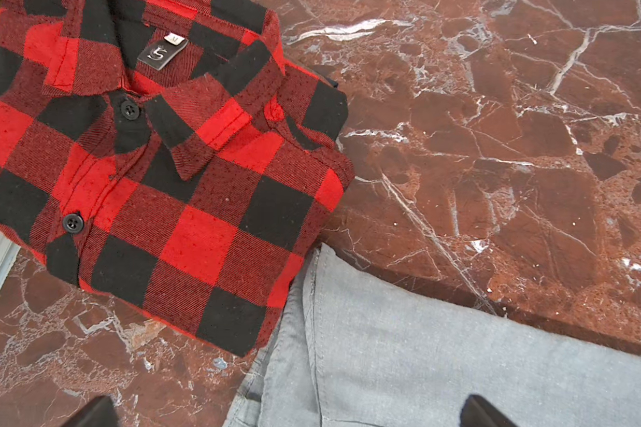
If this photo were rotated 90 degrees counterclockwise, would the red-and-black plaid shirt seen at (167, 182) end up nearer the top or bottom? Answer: bottom
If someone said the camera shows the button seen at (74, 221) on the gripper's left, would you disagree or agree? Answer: agree
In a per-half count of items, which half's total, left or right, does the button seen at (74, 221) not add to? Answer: right
